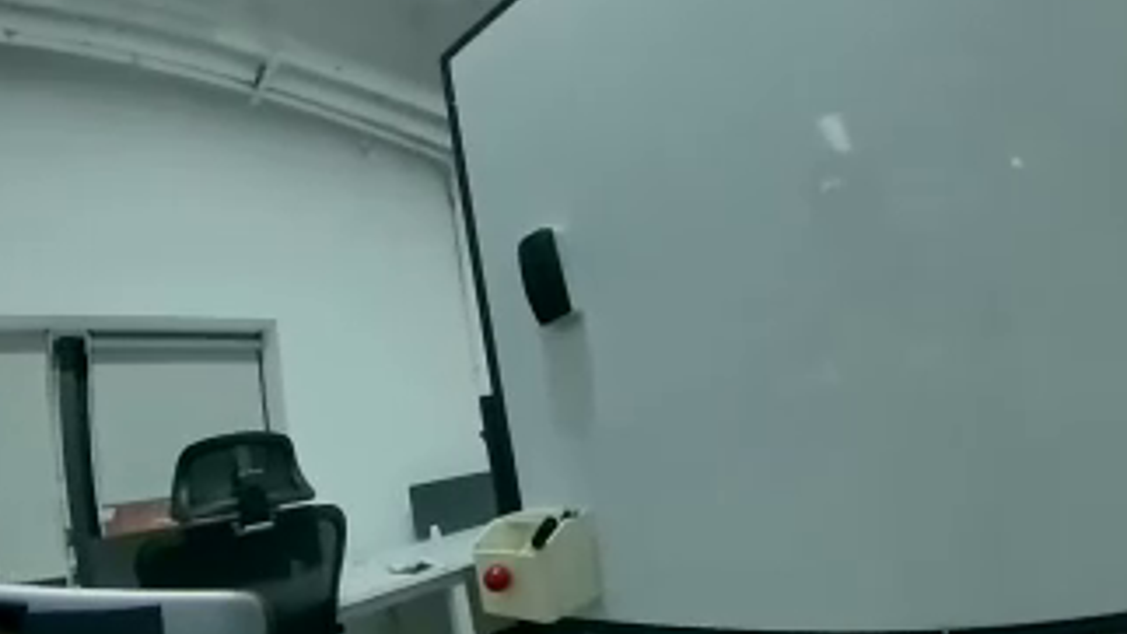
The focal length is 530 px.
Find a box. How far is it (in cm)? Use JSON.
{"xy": [533, 562], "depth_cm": 55.8}
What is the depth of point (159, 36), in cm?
159.9
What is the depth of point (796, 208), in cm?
44.3
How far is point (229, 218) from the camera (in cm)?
204.4
